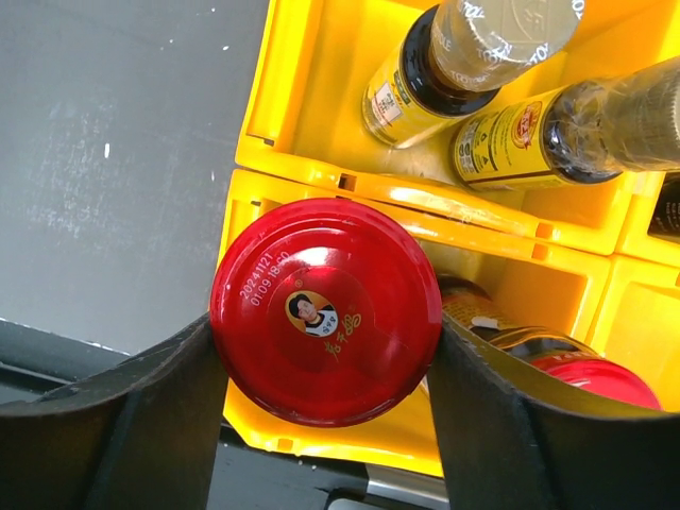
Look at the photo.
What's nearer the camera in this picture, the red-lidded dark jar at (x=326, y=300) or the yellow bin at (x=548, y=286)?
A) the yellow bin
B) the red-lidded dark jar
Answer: B)
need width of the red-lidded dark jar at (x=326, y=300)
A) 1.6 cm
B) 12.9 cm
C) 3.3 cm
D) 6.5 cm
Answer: D)
